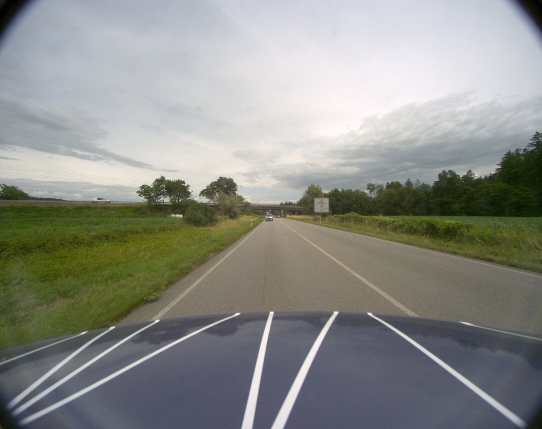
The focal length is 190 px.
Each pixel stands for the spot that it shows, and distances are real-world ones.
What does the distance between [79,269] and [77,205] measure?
3064 inches

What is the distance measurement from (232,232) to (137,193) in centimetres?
6272

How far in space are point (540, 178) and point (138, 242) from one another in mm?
113763

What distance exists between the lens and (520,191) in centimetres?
6573

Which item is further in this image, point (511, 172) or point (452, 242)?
point (511, 172)

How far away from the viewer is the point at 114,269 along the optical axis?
23.3ft

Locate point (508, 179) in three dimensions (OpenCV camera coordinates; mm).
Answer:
(98557, -15568, 79367)

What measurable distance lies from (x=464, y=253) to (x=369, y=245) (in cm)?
398

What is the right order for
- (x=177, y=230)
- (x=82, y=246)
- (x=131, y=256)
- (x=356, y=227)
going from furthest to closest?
(x=356, y=227) → (x=177, y=230) → (x=82, y=246) → (x=131, y=256)

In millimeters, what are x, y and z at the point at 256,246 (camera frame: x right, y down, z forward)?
(-823, 1587, 10316)

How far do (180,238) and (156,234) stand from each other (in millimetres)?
3102

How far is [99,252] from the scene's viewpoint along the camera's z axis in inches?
360

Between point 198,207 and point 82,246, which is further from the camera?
point 198,207

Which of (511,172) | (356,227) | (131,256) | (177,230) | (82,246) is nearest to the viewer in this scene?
(131,256)

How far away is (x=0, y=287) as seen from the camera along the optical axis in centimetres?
512

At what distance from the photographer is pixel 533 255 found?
761 centimetres

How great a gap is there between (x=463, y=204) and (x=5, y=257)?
11485cm

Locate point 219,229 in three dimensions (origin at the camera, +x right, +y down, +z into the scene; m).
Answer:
(-6.92, 1.72, 25.14)

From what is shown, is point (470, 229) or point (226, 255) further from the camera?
point (470, 229)

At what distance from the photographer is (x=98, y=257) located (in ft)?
27.7

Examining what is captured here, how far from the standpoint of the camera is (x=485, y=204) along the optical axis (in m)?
73.9

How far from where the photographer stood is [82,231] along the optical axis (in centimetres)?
1972

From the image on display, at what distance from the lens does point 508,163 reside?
3094 inches
